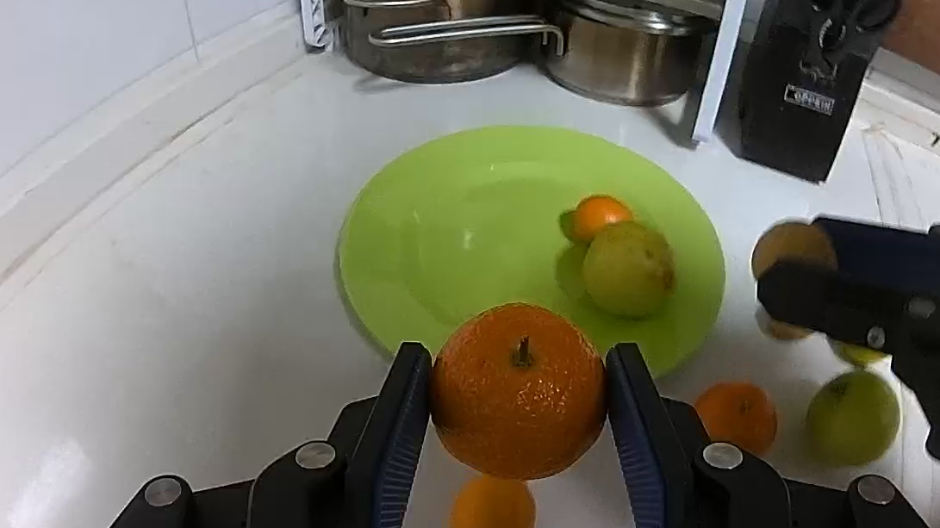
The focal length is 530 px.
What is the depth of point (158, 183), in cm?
34.3
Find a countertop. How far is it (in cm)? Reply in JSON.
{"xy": [92, 326], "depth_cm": 24.0}
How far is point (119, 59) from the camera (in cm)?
32.1
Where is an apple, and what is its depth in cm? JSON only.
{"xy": [628, 270], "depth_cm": 25.0}
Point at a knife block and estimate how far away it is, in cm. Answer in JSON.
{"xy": [818, 66], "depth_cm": 35.0}
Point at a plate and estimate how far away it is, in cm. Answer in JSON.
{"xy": [437, 230], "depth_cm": 31.9}
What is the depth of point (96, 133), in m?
0.312
